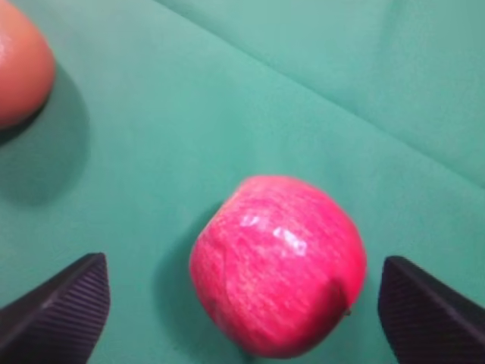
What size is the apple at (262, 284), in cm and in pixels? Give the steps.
True size ≈ 7.2 cm
Edges: (223, 330), (333, 202)
Size in pixels = √((333 − 223)² + (330 − 202)²) = 169 px
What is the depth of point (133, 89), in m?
0.232
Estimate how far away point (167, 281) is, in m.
0.220
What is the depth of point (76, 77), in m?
0.234
